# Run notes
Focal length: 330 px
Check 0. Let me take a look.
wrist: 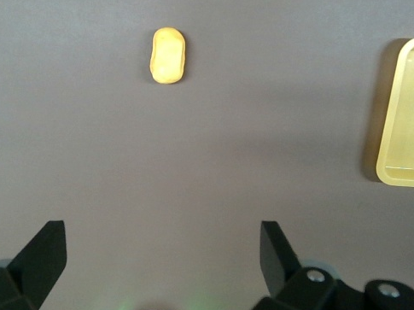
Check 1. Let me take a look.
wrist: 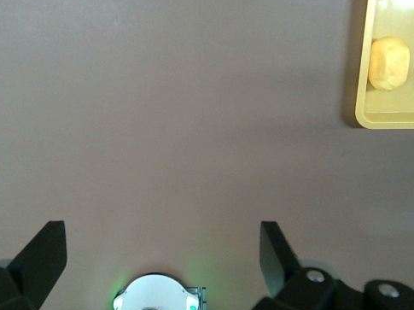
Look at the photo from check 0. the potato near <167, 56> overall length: 9 cm.
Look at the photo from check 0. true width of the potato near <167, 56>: 6 cm.
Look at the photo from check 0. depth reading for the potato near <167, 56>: 53 cm.
